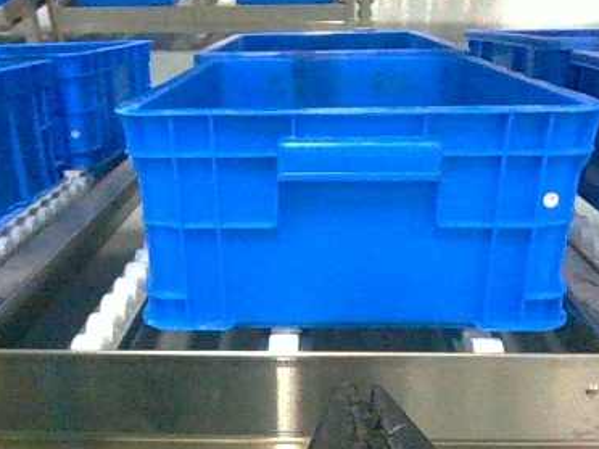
the surface at (111, 153) / the surface at (421, 92) distance:
47.8 cm
the surface at (174, 279) / the surface at (297, 137) distance:
13.6 cm
the surface at (348, 71) / the surface at (559, 42) distance:
26.9 cm
